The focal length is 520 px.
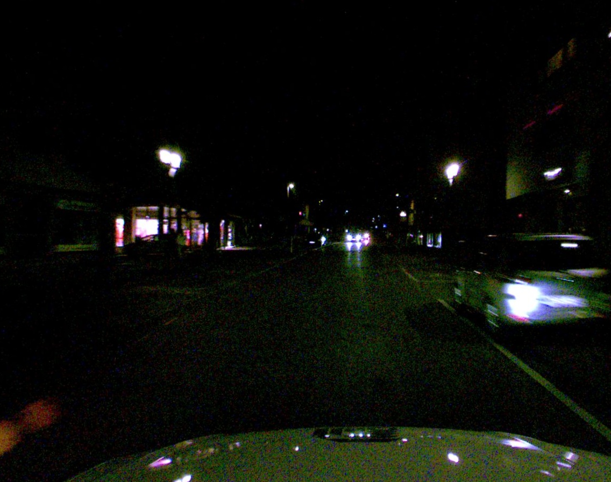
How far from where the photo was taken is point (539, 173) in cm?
1976

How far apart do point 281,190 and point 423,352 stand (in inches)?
2435

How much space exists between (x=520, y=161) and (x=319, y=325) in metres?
17.5

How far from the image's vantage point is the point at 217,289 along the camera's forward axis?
14.6 meters

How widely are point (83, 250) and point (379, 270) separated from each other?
13.2 m

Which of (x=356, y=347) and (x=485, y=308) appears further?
(x=485, y=308)

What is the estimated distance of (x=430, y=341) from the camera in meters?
7.26

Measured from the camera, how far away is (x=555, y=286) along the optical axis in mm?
6768

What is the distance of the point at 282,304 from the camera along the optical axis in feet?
37.5

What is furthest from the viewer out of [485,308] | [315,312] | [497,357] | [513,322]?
[315,312]

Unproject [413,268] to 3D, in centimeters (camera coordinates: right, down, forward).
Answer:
(470, 120, 2171)

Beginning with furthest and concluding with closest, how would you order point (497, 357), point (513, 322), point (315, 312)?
point (315, 312) > point (513, 322) > point (497, 357)

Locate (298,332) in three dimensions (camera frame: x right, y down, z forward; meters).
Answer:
(-0.05, 1.41, 8.17)

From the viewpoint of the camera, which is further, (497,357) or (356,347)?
(356,347)

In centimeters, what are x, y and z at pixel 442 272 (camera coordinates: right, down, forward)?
(543, 123, 1993)

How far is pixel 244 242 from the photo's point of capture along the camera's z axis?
188ft

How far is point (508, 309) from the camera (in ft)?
22.5

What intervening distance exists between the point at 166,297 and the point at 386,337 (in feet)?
22.2

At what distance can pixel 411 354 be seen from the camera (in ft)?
21.1

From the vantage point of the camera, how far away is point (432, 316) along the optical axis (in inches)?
370

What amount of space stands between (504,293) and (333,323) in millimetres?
3045

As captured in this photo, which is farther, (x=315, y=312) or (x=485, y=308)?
(x=315, y=312)

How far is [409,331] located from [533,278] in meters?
2.12
